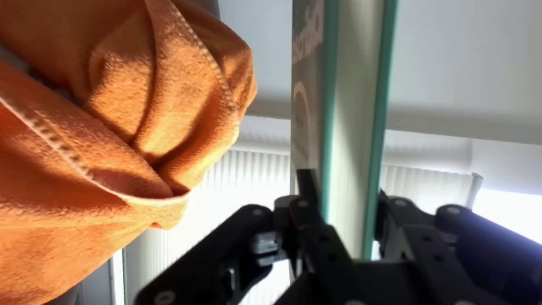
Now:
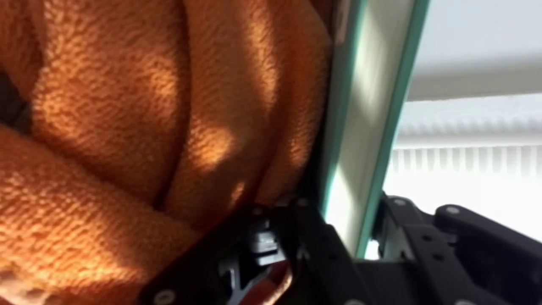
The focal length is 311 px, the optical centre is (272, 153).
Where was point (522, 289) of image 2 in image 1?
on the gripper
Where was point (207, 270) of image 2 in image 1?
on the gripper
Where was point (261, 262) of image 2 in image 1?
moved
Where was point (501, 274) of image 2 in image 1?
on the gripper
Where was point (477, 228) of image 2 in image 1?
on the gripper
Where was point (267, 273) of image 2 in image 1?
moved
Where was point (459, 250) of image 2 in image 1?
on the gripper
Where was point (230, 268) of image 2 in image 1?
on the gripper
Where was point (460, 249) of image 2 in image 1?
on the gripper
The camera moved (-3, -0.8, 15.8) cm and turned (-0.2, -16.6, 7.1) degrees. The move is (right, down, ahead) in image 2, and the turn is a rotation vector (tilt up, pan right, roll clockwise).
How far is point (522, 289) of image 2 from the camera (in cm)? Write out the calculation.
Match in image 1: it moves with the camera, so can't triangulate
Estimated depth ≈ 9.6 cm
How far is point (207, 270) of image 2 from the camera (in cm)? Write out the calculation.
Match in image 1: it moves with the camera, so can't triangulate
Estimated depth ≈ 8.9 cm
